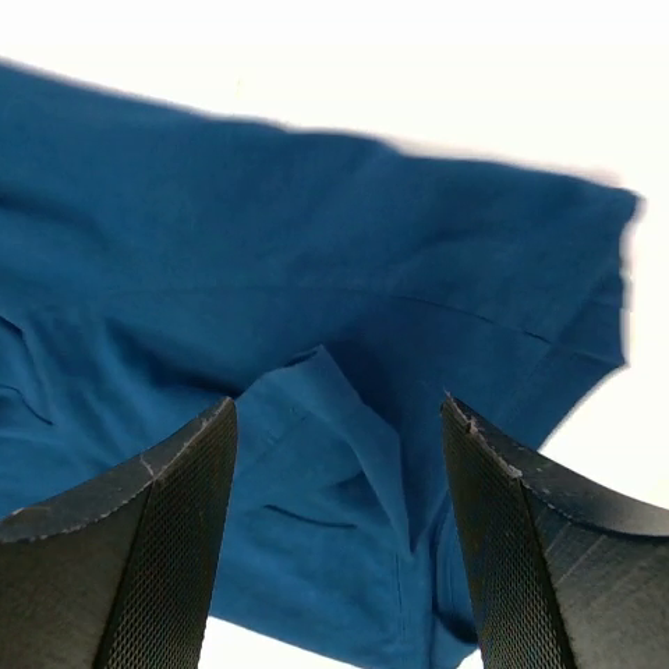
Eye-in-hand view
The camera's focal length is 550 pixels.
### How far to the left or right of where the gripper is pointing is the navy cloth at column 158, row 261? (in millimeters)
74 millimeters left

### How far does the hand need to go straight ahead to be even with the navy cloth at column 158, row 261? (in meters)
0.090 meters

